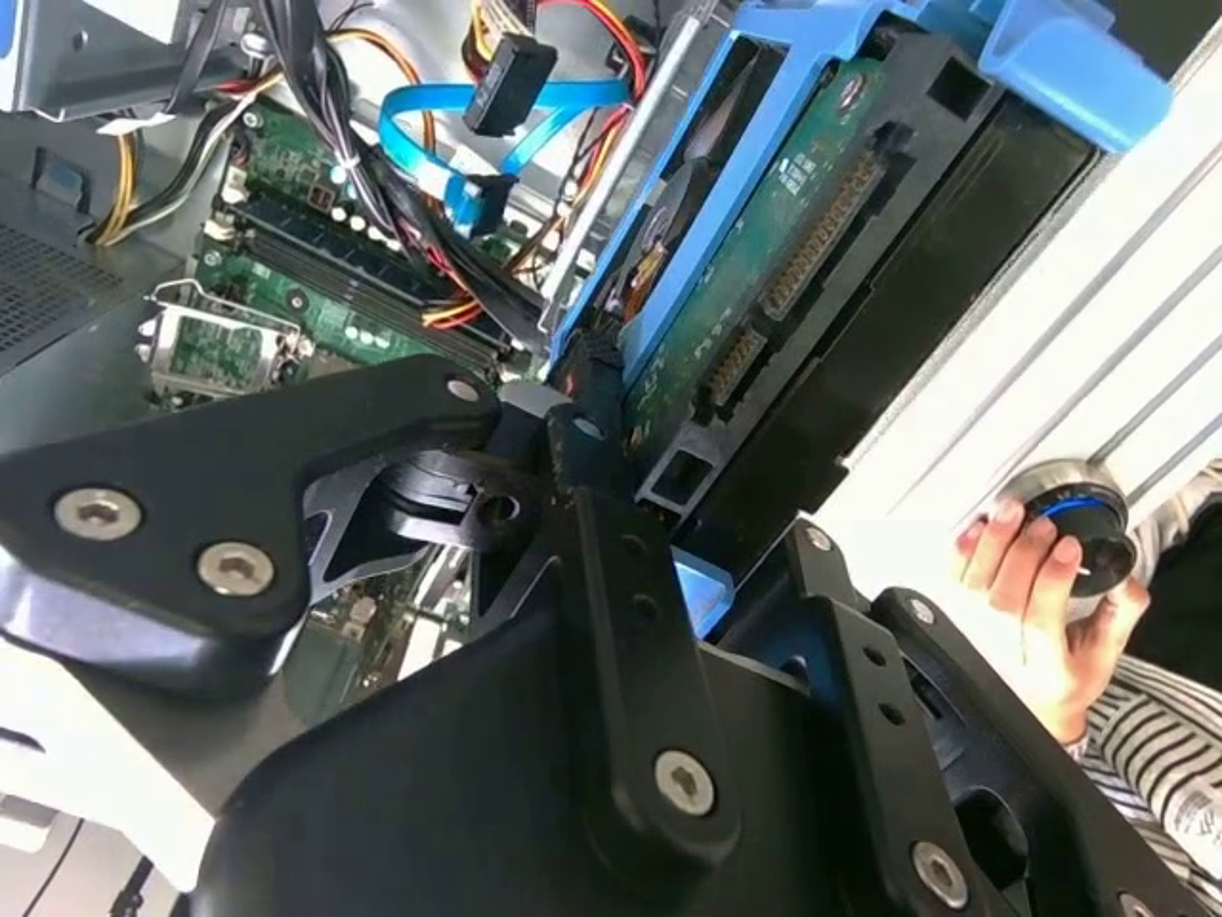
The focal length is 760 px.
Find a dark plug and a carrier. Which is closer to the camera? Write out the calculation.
Dark plug: pixel (512, 83), depth ~ 17.7 cm
Carrier: pixel (757, 180), depth ~ 12.7 cm
Comparison: 12.7 < 17.7
Closer: carrier
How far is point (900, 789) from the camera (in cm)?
7.2
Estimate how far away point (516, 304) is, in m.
0.305
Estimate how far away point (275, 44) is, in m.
0.252
